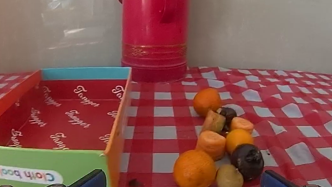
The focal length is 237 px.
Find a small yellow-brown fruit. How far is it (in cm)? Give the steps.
Pixel: (229, 179)
Endpoints: (216, 182), (242, 175)
Span in the image = sqrt((242 - 216)**2 + (182 - 175)**2) = 27 px
Actual span ~ 2.5 cm
Distance from the camera = focal length * actual span / span in the image = 237 * 2.5 / 27 = 21.9 cm
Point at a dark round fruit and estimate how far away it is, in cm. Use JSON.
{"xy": [247, 157], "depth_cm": 22.1}
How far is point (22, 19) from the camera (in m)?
0.512
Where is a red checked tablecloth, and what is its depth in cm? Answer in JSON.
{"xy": [326, 117], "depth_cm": 36.0}
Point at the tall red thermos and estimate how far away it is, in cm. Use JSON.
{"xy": [155, 0], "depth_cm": 41.1}
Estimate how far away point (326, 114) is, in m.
0.392
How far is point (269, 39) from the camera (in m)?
0.630
